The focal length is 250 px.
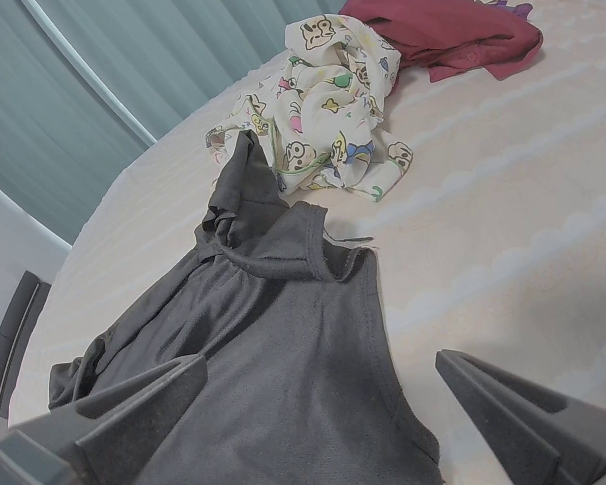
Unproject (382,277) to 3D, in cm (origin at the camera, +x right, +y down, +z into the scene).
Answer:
(5.3, 2.3, 16.3)

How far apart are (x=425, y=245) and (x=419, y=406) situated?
9.9 cm

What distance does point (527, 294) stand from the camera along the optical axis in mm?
108

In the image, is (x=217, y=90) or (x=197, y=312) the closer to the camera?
(x=197, y=312)

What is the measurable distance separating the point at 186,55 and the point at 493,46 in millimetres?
1481

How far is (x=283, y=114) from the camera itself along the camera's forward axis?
0.245m

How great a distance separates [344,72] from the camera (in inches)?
10.03

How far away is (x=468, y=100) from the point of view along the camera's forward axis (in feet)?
0.711

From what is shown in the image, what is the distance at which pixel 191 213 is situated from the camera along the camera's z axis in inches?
14.78

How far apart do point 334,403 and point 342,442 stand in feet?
0.072

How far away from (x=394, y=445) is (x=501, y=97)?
31.4 centimetres

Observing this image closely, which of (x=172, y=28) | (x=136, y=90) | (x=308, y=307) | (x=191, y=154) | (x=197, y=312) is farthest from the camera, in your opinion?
(x=136, y=90)

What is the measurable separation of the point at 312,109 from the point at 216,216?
129 millimetres

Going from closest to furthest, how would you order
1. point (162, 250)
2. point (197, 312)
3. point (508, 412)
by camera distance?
point (508, 412)
point (197, 312)
point (162, 250)

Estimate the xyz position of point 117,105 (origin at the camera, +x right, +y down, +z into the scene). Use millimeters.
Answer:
(-1146, -818, 1208)

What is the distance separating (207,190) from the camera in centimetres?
39.3

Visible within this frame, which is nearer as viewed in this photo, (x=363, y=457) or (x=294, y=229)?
(x=363, y=457)

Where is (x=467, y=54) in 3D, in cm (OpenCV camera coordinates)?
(20.8, -23.8, 23.2)

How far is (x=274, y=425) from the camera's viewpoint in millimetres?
133

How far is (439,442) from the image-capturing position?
95 millimetres

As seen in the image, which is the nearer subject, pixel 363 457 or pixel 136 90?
pixel 363 457

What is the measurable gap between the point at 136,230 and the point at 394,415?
22.56 inches

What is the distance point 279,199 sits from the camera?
23.0cm
